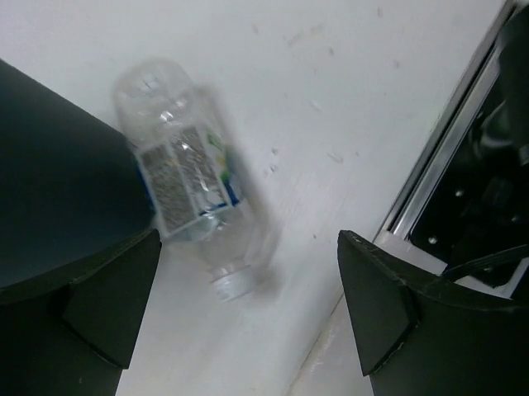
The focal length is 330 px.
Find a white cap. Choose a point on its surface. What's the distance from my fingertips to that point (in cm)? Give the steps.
Where the fingertips would meet: at (246, 237), depth ≈ 14.9 cm
White cap: at (234, 285), depth ≈ 23.2 cm
Ahead = object depth − fingertip depth = 23.2 − 14.9 = 8.3 cm
Right of the fingertips ≈ -1.2 cm
Down from the fingertips ≈ 4.3 cm
Straight-line distance = √(ahead² + right² + down²) = √(8.3² + (-1.2)² + 4.3²) = 9.4 cm
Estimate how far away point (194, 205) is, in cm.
22.8
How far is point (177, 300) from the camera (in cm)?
28.7
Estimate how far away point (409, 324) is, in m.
0.077
